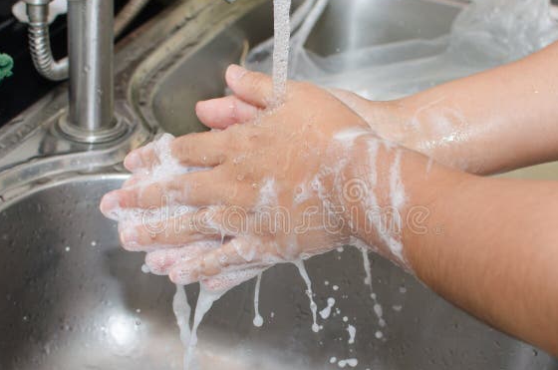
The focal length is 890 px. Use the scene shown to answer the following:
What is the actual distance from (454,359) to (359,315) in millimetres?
112

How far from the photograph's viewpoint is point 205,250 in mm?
782

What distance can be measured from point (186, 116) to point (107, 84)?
19cm

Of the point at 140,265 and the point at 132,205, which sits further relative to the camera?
the point at 140,265

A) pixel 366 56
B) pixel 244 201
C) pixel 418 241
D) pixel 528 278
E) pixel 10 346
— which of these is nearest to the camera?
pixel 528 278

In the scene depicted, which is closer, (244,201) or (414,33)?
(244,201)

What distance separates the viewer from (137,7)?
1.09 m

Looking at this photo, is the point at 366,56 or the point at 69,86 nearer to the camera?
the point at 69,86

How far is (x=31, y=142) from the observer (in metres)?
0.96

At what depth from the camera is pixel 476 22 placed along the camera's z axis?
4.29ft

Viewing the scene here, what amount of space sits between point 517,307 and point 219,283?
34cm

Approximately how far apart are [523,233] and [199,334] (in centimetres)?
56

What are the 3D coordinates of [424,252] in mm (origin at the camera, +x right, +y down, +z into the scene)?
(97, 45, 594)

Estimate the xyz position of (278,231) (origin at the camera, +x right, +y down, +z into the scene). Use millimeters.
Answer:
(0, 37, 712)

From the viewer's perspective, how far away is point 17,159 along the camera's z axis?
93cm

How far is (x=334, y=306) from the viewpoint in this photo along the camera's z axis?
3.20 feet

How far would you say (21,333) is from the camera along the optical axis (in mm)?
928

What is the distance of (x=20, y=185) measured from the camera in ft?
2.97

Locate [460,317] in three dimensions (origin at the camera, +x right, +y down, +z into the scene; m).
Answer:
(0.19, 0.14, 0.94)

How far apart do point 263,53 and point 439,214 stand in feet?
2.32

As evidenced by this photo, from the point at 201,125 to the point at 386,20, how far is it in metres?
0.40

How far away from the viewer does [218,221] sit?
754 millimetres

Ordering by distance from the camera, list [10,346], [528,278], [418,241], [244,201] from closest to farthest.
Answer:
[528,278], [418,241], [244,201], [10,346]
